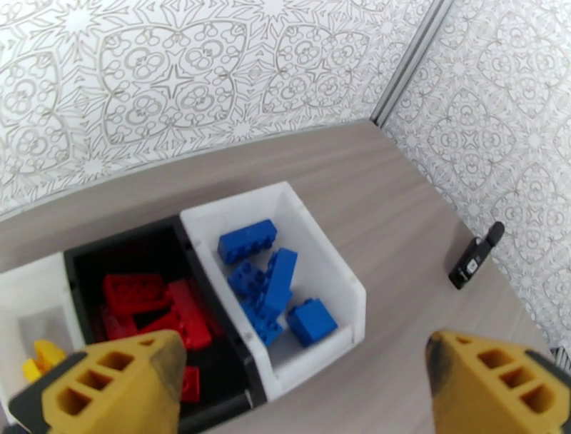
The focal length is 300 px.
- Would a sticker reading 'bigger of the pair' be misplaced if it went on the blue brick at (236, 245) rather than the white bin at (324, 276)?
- Yes
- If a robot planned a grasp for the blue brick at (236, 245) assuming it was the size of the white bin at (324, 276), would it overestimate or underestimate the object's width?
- Overestimate
